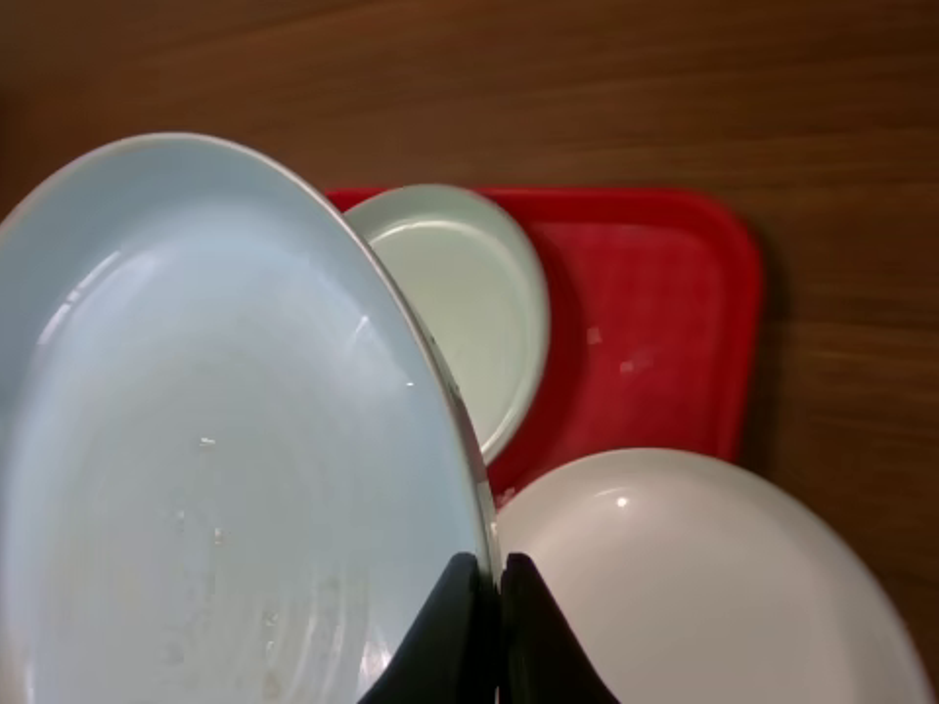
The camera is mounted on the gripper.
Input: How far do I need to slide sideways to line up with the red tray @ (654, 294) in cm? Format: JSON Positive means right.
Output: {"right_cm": 8}
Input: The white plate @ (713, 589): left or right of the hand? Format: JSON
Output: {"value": "right"}
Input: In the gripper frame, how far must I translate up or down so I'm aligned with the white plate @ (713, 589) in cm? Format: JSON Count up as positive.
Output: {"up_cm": -12}
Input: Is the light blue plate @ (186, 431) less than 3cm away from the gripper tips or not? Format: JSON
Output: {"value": false}
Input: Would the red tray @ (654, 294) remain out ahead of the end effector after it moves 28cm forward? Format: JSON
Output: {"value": false}
